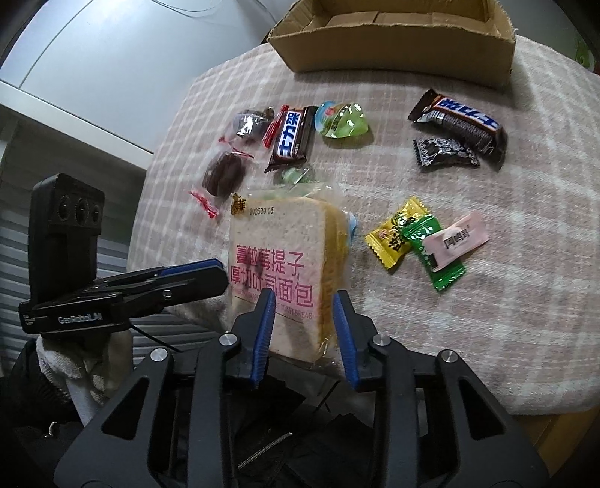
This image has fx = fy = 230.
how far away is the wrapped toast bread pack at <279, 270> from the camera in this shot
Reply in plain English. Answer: Roughly 134 mm from the viewpoint.
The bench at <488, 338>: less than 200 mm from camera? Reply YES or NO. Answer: YES
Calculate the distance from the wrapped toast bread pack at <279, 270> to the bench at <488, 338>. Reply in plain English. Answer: That's roughly 145 mm.
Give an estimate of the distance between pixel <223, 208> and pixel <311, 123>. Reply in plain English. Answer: 126 mm
